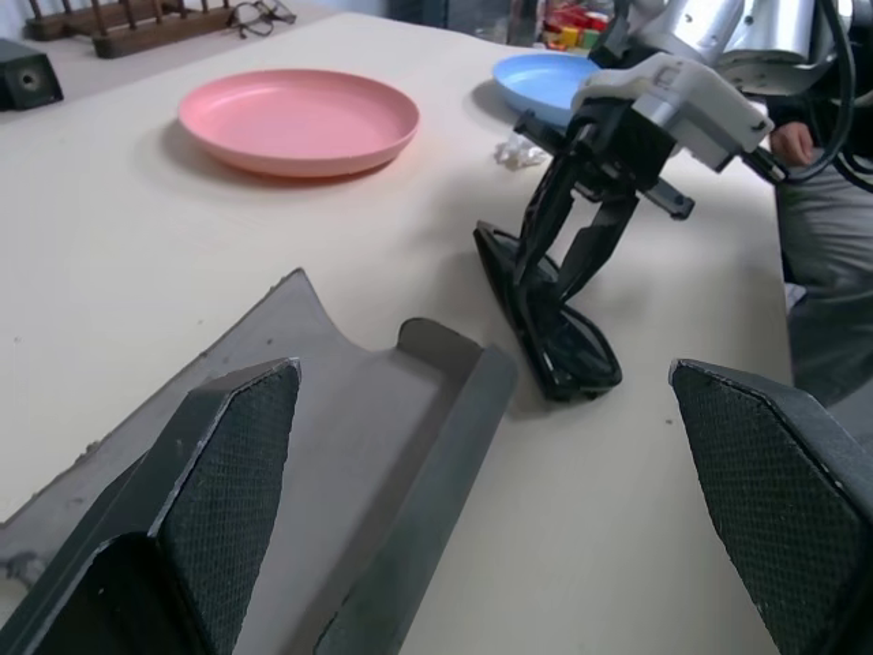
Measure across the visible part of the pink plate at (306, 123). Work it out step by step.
Physical size ≈ 18.0 cm
Edge pixels: (182, 123), (418, 123)
Size in the image = 418 - 182 = 236 px
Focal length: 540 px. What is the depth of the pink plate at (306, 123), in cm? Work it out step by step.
Distance = focal length · physical size / size in the image = 540 · 18.0 / 236 = 41.2 cm
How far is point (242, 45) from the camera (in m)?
0.627
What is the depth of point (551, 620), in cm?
17.3
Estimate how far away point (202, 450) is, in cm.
6.5
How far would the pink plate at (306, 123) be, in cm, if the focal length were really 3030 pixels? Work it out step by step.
Distance = focal length · physical size / size in the image = 3030 · 18.0 / 236 = 231.1 cm
